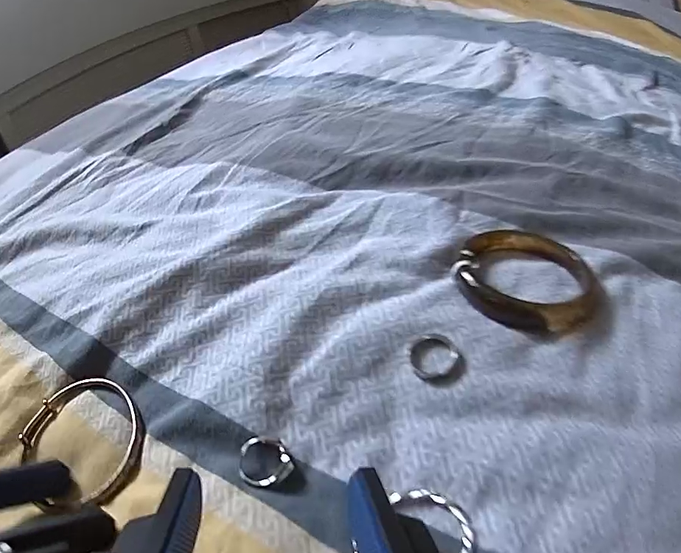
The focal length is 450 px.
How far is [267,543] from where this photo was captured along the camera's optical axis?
12.9 centimetres

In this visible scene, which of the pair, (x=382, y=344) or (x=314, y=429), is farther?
(x=382, y=344)

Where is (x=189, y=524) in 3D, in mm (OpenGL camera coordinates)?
(-33, -55, -87)

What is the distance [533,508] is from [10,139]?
139.4cm

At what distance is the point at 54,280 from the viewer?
10.31 inches

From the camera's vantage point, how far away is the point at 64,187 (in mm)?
382

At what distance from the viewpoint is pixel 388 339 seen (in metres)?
0.193

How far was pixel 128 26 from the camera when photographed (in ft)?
3.917

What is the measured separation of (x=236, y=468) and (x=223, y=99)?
1.565 ft

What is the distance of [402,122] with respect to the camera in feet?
1.263

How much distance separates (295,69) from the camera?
595 millimetres

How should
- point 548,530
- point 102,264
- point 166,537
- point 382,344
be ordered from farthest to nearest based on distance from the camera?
point 102,264, point 382,344, point 548,530, point 166,537

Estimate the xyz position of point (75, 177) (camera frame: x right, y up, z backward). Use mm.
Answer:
(-258, 111, -393)

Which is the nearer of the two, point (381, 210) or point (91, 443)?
point (91, 443)

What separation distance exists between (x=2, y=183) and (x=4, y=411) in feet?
1.511

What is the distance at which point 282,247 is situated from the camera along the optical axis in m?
0.253

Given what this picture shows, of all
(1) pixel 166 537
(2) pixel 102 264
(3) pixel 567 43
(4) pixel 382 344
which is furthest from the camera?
(3) pixel 567 43

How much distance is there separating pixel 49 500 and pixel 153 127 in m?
0.434

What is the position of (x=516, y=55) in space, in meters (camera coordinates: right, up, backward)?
(0.277, 0.349, -0.606)

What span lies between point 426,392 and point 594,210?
0.596 ft

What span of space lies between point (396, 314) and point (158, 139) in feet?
1.191

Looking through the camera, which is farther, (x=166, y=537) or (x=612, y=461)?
(x=612, y=461)

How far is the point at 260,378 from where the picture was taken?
0.601ft
